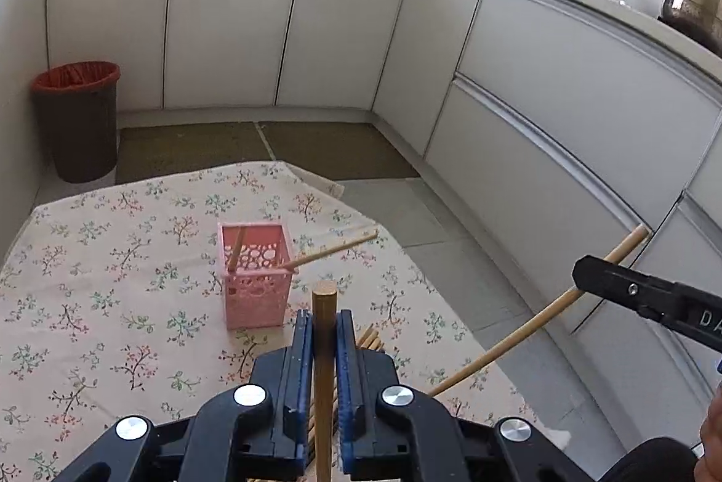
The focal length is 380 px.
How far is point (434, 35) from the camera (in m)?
1.067
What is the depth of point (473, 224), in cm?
107.9
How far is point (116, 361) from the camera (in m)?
0.345
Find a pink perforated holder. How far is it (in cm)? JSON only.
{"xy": [256, 281], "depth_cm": 37.1}
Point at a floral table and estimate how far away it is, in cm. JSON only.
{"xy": [93, 320], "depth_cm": 37.4}
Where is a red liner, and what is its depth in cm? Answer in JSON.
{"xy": [77, 77], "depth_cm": 88.0}
